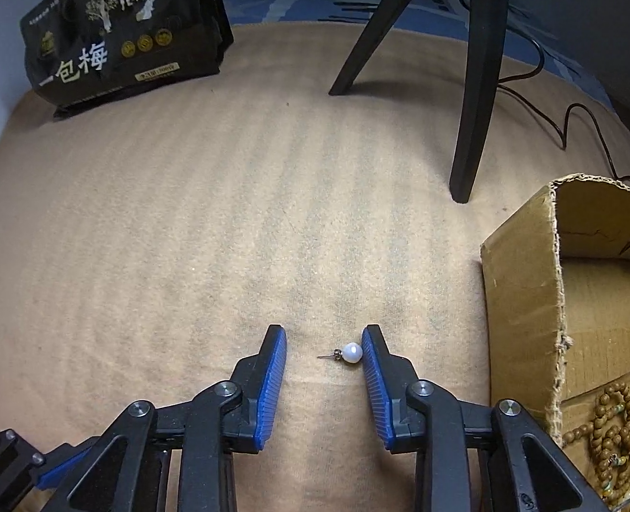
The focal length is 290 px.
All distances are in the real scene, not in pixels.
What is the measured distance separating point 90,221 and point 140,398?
0.121 metres

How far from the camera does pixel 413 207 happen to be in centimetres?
14.6

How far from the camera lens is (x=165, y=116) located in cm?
18.9

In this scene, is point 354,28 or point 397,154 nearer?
point 397,154

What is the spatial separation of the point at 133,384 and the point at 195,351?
0.041m

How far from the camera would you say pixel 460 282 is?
12.8 cm

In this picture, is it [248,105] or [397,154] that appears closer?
[397,154]

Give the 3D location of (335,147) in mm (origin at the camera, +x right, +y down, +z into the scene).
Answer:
(11, -63, 164)

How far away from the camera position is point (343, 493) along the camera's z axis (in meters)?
0.092

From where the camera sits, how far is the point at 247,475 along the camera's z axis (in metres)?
0.097

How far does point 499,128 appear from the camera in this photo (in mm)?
171

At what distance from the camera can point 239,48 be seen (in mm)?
225

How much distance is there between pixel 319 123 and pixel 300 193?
5.7cm

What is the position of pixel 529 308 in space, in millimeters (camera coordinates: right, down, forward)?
(69, 17, 75)

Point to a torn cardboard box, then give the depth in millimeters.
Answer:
(521, 298), 81 millimeters

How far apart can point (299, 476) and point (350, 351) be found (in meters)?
0.060

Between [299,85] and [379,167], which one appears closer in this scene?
[379,167]

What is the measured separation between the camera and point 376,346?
0.330 ft

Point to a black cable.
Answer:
(566, 124)
